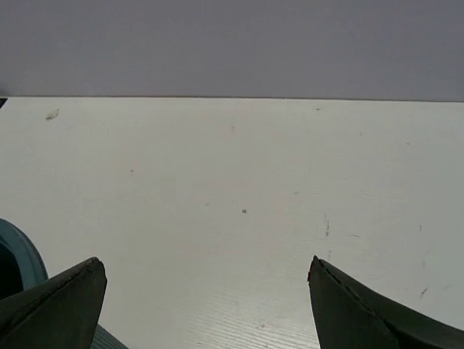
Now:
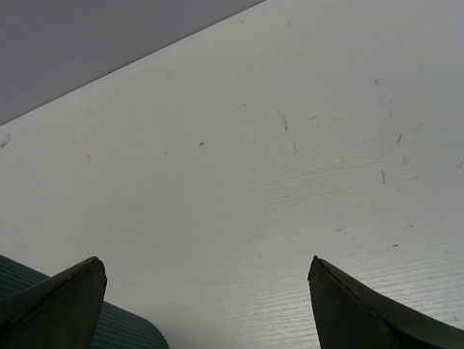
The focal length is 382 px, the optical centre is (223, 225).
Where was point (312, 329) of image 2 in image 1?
out of view
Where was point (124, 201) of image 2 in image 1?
[153, 232]
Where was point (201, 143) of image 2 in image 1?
[244, 211]
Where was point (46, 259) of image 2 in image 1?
[59, 255]
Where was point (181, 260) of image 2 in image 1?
[191, 317]
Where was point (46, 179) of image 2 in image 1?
[82, 174]
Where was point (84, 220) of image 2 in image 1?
[108, 234]
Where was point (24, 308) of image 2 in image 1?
on the gripper
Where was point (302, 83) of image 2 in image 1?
[354, 196]
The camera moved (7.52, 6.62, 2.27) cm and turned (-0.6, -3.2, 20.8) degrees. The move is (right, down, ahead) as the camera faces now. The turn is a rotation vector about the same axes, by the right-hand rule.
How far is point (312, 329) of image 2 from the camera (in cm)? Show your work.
Match in image 1: out of view, so can't triangulate
Depth ≈ 33.8 cm
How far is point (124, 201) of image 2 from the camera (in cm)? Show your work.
Match in image 1: (153, 232)
Lens distortion: small
Without the rotation = (153, 232) rotated by (0.6, 3.2, -20.8) degrees = (181, 248)
Shift in x = 181 − 124 = 57 px
Pixels from centre = 181 − 223 = -42 px
Depth = (focal length × move right − pixels from centre × move ahead) / shift = (382 × 7.52 − (-42) × 2.27) / 57 = (2872.64 − (-95.34)) / 57 = 2967.98 / 57 = 52.1 cm
